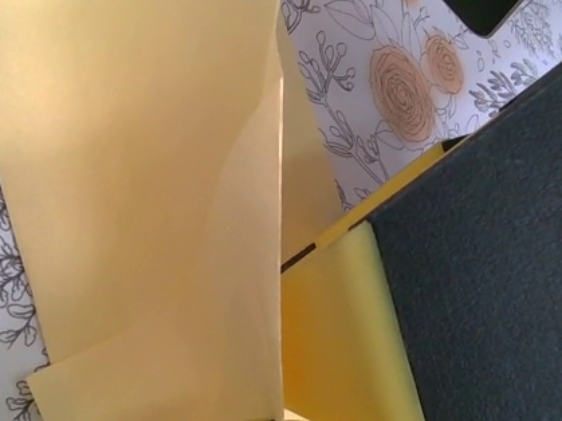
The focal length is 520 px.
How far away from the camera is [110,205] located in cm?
11.0

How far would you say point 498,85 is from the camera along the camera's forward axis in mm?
262

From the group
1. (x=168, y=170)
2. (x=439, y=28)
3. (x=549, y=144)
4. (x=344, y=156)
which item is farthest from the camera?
(x=439, y=28)

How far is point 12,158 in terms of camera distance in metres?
0.101

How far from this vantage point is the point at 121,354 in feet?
0.337

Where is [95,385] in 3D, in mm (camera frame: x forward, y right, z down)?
(98, -36, 34)

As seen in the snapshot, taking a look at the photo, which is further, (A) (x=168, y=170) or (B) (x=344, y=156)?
(B) (x=344, y=156)

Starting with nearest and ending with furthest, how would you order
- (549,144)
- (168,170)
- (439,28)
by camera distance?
(549,144), (168,170), (439,28)

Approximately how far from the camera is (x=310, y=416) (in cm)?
8.4

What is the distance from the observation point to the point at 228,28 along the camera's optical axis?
0.456 feet

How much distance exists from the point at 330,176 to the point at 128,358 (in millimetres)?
86

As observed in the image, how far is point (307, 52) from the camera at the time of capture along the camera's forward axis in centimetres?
17.0

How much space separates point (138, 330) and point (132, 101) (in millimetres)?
51

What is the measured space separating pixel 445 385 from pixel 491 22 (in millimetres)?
94

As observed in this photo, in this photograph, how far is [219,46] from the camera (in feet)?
0.447

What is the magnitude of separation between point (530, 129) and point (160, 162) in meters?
0.079

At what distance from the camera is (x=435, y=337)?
68mm

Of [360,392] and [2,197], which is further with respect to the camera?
[2,197]

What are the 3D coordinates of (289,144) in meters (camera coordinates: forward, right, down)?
(0.154, 0.002, -0.019)

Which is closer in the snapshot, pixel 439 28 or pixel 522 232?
pixel 522 232

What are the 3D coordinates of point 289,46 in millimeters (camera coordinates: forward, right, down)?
(165, 2, -50)

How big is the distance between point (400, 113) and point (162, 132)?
106mm

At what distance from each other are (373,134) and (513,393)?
0.416 ft
